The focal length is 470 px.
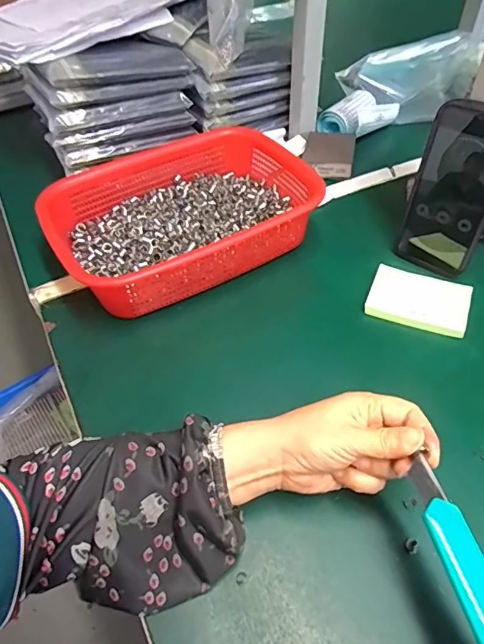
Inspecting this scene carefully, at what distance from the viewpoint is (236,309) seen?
19.23 inches

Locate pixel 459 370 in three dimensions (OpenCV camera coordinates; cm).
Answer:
(19.7, 4.4, 42.3)

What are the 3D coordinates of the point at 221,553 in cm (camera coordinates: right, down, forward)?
(-1.4, 15.5, 31.3)

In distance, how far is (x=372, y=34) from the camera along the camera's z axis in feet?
4.611

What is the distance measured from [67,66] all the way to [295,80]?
1.007 feet

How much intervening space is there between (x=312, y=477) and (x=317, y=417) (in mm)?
43

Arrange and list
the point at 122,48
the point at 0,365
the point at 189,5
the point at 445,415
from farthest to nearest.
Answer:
the point at 0,365 → the point at 189,5 → the point at 122,48 → the point at 445,415

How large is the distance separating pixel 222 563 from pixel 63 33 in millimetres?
630

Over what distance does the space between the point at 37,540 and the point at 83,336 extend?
21.5cm

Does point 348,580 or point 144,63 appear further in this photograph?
point 144,63

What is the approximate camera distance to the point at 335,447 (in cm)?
30.0

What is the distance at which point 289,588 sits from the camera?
0.315 m

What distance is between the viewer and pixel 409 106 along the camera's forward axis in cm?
78.3

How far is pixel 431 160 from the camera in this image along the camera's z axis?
0.462 meters

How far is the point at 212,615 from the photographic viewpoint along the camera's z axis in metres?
0.307

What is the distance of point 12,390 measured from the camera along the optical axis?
3.638 feet

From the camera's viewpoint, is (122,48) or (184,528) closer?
(184,528)

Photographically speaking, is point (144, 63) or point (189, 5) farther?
point (189, 5)

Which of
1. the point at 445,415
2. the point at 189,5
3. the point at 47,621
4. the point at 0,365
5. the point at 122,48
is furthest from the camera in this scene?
the point at 0,365

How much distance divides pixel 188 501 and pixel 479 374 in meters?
0.283

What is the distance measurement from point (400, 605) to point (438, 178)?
14.81 inches

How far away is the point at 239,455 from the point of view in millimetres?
318

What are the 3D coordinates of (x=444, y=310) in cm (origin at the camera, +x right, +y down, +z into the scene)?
(20.1, -1.2, 46.5)
